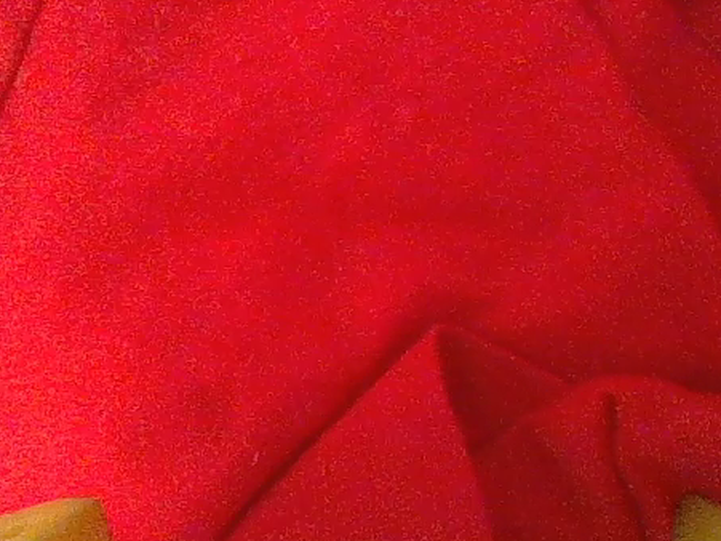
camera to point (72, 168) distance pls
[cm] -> 11.6 centimeters.
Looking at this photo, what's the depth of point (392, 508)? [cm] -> 9.8 centimeters.
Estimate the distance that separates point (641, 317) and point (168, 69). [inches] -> 3.4 inches.
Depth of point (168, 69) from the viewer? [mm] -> 110 millimeters.
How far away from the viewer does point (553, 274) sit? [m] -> 0.092 meters.
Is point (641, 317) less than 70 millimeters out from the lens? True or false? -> False.
